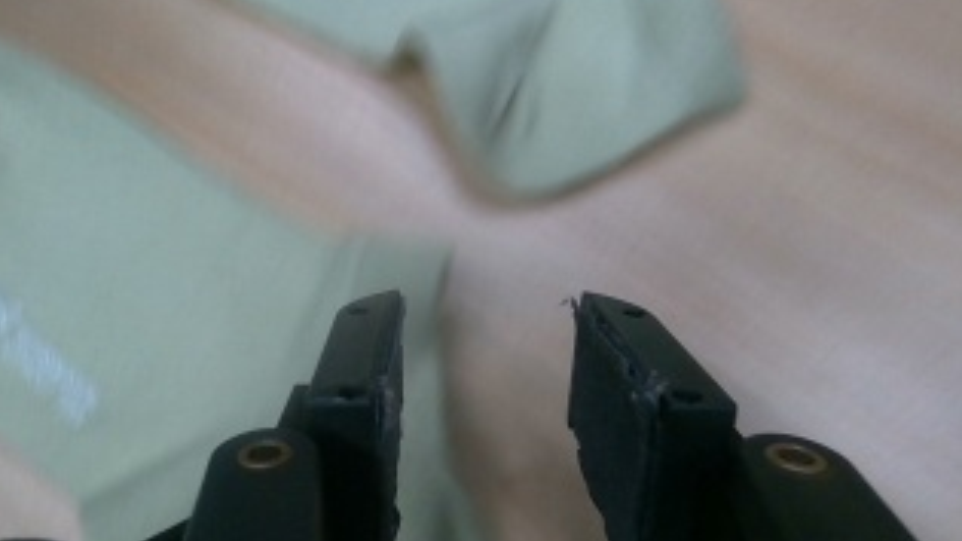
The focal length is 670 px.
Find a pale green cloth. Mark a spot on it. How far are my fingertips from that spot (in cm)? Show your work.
Where the fingertips would meet: at (475, 359), depth ~ 11.2 cm
Pale green cloth: at (99, 298), depth ~ 15.6 cm
Forward = object depth - fingertip depth = 15.6 - 11.2 = 4.4 cm
Right of the fingertips ~ -8.5 cm
Down from the fingertips ~ -1.2 cm
Total distance = sqrt(forward**2 + right**2 + down**2) = sqrt(4.4**2 + (-8.5)**2 + (-1.2)**2) = 9.6 cm
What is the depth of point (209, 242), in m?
0.16
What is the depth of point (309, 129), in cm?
16.5
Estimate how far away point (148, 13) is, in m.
0.18
